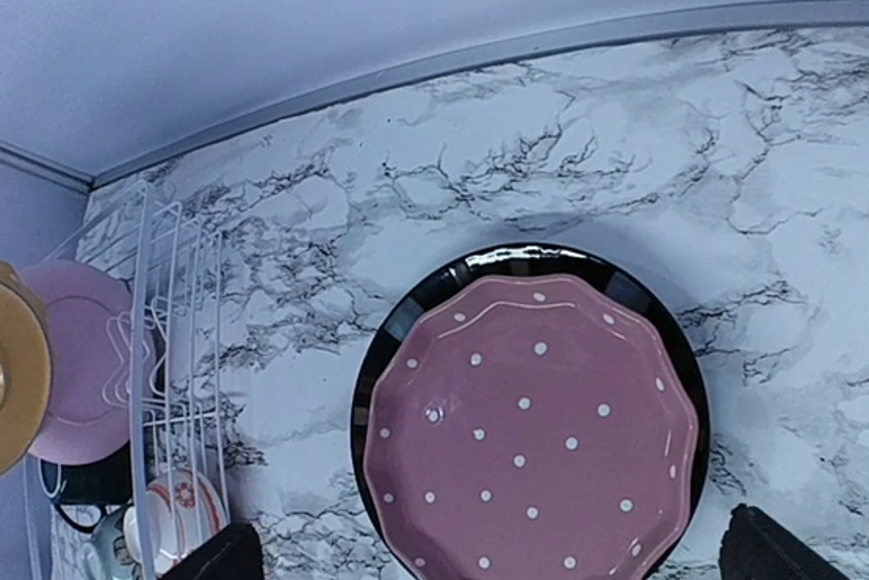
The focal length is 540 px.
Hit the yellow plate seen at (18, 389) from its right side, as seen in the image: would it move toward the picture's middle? No
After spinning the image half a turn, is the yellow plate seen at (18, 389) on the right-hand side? Yes
